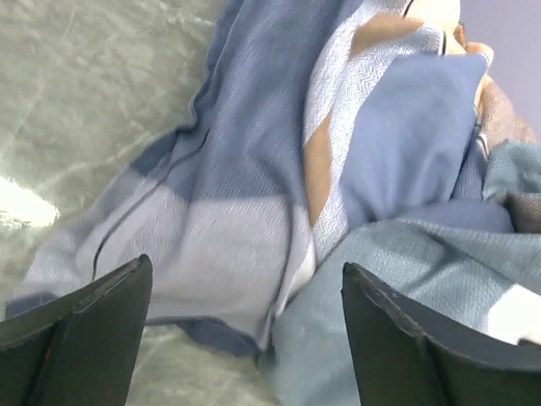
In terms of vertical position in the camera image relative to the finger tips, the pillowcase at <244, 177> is further up.
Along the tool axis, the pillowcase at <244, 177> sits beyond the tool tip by 8.1 centimetres.
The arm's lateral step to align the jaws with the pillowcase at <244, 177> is 0.5 centimetres left.
